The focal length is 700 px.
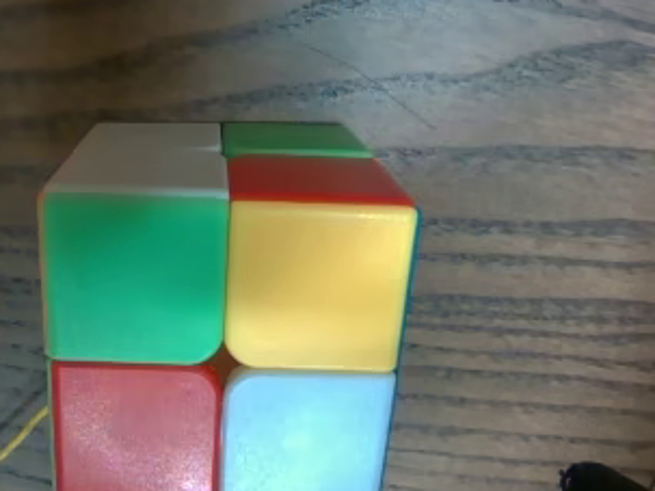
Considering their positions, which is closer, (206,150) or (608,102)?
(206,150)

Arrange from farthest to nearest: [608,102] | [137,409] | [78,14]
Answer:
[608,102] > [78,14] > [137,409]

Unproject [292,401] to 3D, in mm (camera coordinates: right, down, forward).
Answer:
(-5, 22, 99)

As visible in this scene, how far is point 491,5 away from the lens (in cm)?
13.4

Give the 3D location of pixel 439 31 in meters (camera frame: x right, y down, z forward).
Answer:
(0.020, -0.040, 0.135)

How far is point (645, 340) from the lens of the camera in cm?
16.5

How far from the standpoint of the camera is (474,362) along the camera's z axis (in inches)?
6.33

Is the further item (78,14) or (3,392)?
(3,392)

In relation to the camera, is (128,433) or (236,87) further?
(236,87)

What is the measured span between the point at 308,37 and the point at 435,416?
0.088 m

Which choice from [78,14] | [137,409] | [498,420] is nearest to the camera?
[137,409]

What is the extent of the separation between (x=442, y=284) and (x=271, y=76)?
56 mm

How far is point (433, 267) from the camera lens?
15.1cm

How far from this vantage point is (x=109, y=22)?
4.90 inches

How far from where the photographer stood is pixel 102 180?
8.8 centimetres

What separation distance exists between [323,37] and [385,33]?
0.012 metres

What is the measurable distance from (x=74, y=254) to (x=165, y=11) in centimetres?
5.9

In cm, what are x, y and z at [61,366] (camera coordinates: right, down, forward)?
(-3.6, 1.7, 9.2)

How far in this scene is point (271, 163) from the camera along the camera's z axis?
105mm

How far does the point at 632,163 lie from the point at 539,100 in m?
0.024

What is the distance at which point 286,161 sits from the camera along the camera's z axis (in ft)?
0.352

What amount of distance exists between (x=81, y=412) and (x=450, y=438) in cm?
9.7

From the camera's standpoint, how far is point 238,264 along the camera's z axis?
91mm
